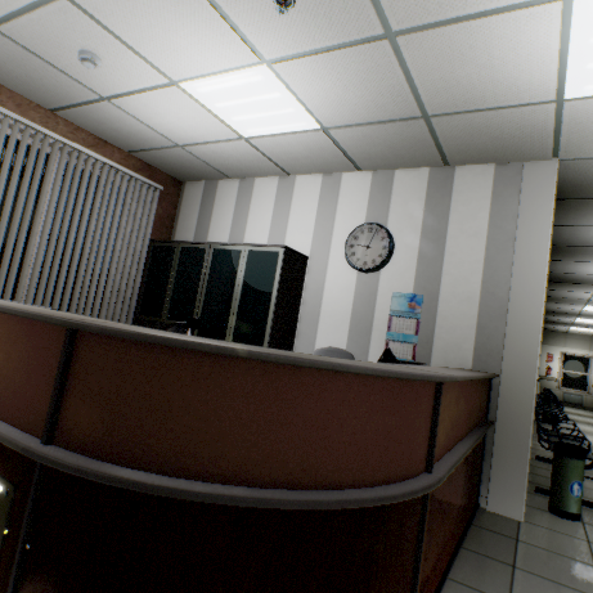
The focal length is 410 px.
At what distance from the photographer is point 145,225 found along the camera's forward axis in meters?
5.93

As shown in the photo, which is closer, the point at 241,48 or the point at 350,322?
the point at 241,48

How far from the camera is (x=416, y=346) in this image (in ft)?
13.7

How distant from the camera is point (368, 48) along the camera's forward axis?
2794 mm

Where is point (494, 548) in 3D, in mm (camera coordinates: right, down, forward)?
(1415, 1793, 2891)

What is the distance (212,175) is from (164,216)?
999 mm

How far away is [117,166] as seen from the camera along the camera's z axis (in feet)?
17.6

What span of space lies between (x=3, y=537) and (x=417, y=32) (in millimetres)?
3265

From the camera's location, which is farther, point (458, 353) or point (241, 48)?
point (458, 353)

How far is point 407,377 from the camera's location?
1.46 m

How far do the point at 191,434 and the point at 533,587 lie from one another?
8.13 ft

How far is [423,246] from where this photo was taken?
4.33 m

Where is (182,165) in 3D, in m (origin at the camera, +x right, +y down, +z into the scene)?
(-1.55, -1.80, 5.69)

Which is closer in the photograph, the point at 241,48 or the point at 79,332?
the point at 79,332

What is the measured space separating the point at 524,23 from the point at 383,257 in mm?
2471

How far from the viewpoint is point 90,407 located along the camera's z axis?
1399mm

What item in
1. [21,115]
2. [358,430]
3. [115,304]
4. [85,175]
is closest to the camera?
[358,430]

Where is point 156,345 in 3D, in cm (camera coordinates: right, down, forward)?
(-45, 16, 136)

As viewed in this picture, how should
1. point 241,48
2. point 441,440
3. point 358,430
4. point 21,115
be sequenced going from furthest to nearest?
1. point 21,115
2. point 241,48
3. point 441,440
4. point 358,430

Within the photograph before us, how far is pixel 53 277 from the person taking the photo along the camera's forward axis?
15.9ft

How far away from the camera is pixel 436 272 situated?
4.22 m

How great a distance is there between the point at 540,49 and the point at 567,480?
3619 mm

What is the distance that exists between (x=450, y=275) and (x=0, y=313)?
3.69 meters
